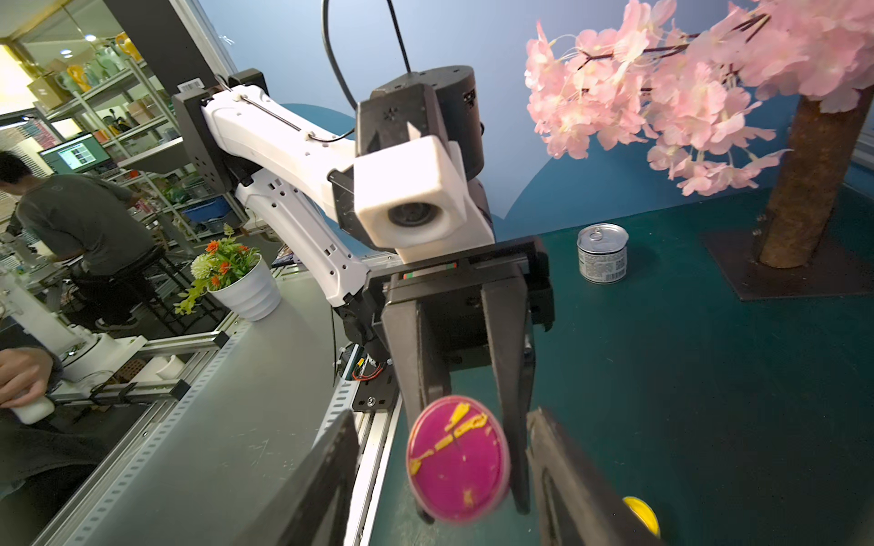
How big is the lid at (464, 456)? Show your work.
Physical size ≈ 3.2 cm
Edges: (407, 468), (508, 448)
Size in the image = √((508 − 407)² + (468 − 448)²) = 103 px
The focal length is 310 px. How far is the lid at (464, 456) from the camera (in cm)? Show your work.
Distance from the camera = focal length × physical size ÷ size in the image = 310 × 3.2 ÷ 103 = 9.6 cm
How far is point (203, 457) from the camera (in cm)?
50.8
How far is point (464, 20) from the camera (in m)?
0.52
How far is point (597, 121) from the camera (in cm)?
30.7
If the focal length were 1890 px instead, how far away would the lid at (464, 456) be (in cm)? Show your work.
Distance from the camera = focal length × physical size ÷ size in the image = 1890 × 3.2 ÷ 103 = 58.7 cm
